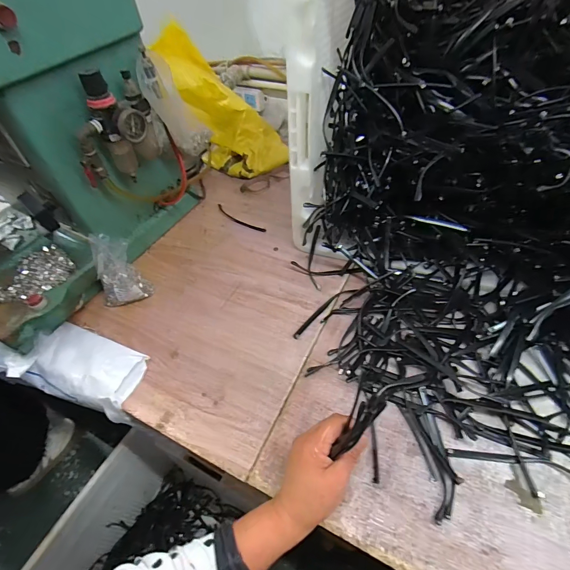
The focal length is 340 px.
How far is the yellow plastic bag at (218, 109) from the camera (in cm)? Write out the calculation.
Edges: (149, 46), (265, 174)
Real size ≈ 38.2 cm
Size in the image = √((265 − 149)² + (174 − 46)²) = 173 px
Depth = focal length × real size / size in the image = 340 × 38.2 / 173 = 75.1 cm
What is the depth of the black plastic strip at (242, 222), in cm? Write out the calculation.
Edges: (217, 206), (265, 232)
Real size ≈ 11.0 cm
Size in the image = √((265 − 217)² + (232 − 206)²) = 55 px
Depth = focal length × real size / size in the image = 340 × 11.0 / 55 = 68.0 cm
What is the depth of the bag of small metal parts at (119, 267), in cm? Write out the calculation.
Edges: (101, 234), (124, 305)
Real size ≈ 11.9 cm
Size in the image = √((124 − 101)² + (305 − 234)²) = 75 px
Depth = focal length × real size / size in the image = 340 × 11.9 / 75 = 53.9 cm
